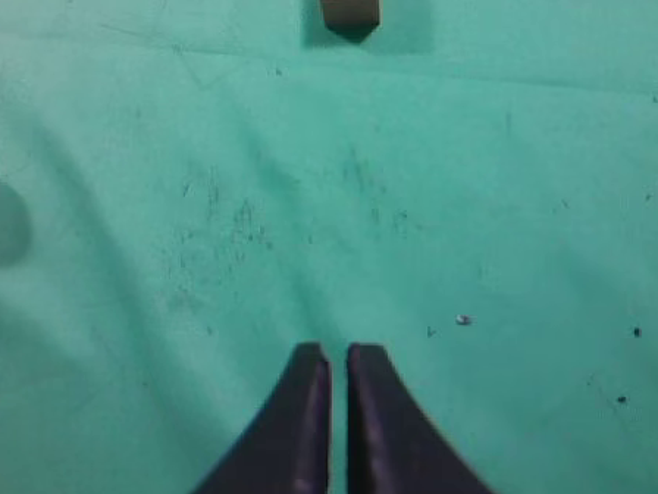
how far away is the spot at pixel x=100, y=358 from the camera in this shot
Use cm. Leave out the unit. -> 36.3
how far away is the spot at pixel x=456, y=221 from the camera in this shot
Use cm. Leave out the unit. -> 35.3
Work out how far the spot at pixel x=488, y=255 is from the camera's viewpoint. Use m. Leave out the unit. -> 0.348
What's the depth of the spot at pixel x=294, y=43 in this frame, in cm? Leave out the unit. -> 38.5
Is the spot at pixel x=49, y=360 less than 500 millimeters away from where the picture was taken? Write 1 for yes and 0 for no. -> 1
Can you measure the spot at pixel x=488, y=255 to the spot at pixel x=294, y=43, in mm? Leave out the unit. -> 154
